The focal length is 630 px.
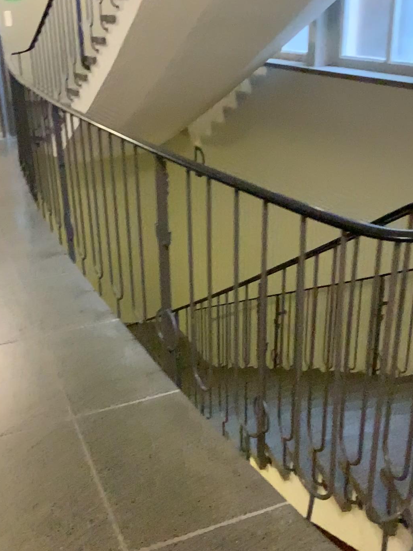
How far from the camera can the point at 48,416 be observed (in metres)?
2.32

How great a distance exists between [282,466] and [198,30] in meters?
3.03

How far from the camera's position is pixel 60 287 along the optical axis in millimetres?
3375

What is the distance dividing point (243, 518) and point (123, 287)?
125 cm

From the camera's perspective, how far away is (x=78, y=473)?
2.04 metres

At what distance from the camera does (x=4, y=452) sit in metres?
2.14

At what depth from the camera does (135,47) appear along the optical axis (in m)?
4.63

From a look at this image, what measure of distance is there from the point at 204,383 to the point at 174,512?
5.86 feet

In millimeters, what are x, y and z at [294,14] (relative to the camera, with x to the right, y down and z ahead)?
(632, -1876, 4556)

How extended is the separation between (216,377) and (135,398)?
123 cm

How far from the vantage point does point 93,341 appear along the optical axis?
9.25 feet

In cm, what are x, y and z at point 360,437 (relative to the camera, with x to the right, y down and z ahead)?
(45, 47, 188)

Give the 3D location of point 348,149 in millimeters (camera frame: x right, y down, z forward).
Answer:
(1112, -988, 5015)

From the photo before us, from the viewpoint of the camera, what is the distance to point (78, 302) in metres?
3.20

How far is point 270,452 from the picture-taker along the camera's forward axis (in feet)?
10.0

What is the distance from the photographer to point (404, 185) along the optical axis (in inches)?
179
